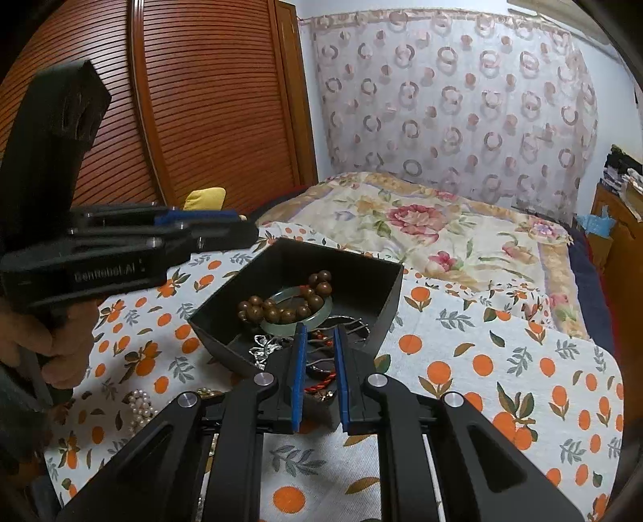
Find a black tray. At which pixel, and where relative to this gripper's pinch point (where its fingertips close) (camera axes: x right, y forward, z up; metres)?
(386, 305), offset (0.044, 0.034, 0.013)

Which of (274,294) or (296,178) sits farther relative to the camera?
(296,178)

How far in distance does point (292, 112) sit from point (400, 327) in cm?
123.7

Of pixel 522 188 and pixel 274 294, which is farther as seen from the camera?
pixel 522 188

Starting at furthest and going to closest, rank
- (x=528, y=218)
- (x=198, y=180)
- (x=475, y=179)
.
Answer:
1. (x=475, y=179)
2. (x=528, y=218)
3. (x=198, y=180)

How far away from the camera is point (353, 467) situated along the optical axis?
12.5cm

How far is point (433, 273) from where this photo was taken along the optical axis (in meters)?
0.67

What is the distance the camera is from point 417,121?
1.53 meters

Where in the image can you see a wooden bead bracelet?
[279, 310]

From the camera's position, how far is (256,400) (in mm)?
69

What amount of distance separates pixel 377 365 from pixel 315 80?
2.32 metres

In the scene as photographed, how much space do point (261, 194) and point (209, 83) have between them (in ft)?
1.90

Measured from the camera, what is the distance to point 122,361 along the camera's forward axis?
0.667 feet

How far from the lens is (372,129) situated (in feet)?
5.77

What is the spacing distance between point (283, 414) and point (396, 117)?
205.6 cm

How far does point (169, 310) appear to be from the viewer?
0.867ft

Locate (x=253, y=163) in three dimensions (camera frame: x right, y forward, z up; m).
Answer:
(-0.298, 1.007, 0.480)

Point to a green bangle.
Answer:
(322, 317)

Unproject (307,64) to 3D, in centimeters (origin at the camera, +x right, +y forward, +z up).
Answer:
(-10.9, 160.2, 180.5)

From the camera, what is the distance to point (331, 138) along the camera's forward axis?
6.584 feet

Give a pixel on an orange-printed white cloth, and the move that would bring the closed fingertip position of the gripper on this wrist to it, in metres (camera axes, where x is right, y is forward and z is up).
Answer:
[502, 361], offset (0.159, 0.033, -0.043)
